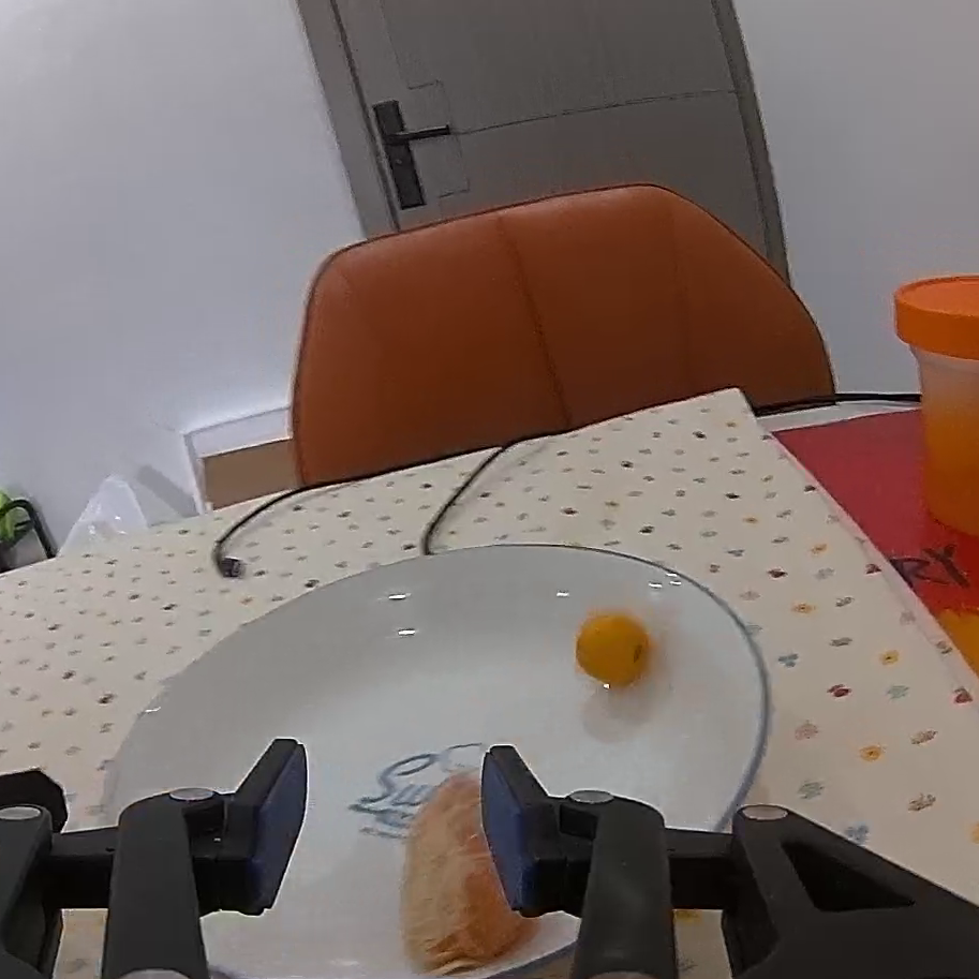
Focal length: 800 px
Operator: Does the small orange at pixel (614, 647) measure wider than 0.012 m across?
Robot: Yes.
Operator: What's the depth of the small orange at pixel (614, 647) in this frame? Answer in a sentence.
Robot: In this image, the depth of the small orange at pixel (614, 647) is roughly 261 mm.
